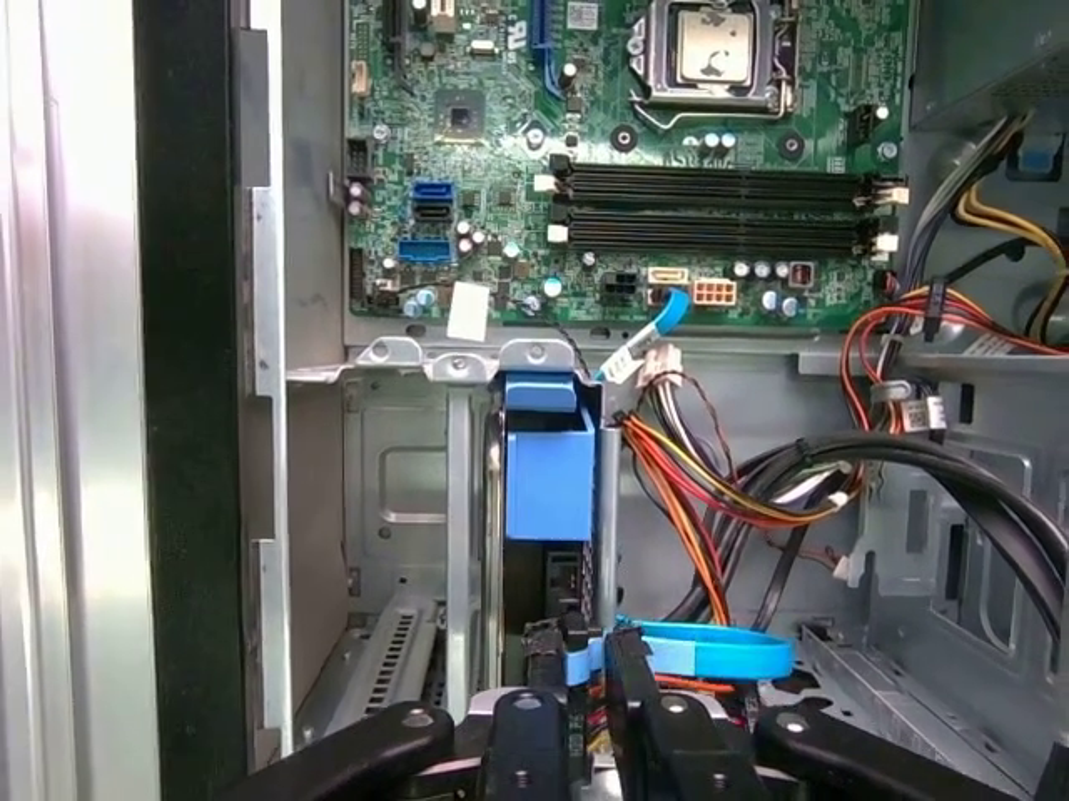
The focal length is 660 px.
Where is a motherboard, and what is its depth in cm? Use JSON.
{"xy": [577, 157], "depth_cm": 28.9}
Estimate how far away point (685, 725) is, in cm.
10.2
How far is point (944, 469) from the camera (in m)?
0.23
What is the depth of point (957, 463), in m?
0.22
